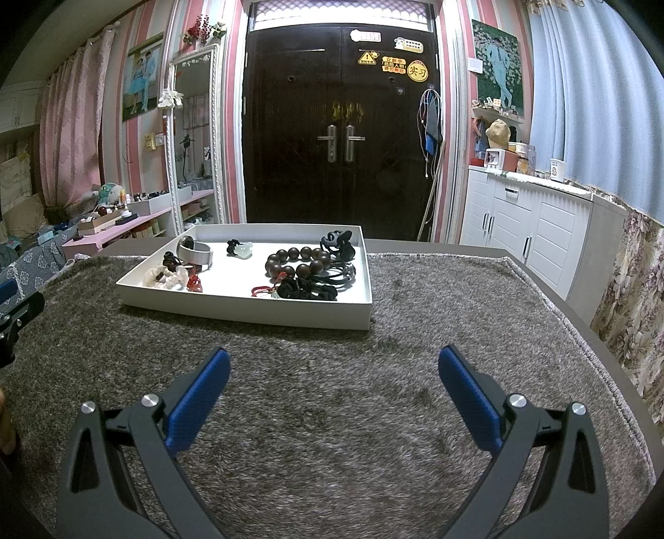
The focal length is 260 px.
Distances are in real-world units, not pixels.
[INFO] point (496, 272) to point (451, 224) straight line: 53.0 in
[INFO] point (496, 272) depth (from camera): 14.9 in
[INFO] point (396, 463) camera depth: 5.1 in
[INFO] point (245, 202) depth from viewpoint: 73.4 in
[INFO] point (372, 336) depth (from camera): 9.7 in
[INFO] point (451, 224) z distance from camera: 62.0 in
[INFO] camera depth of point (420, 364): 8.3 in
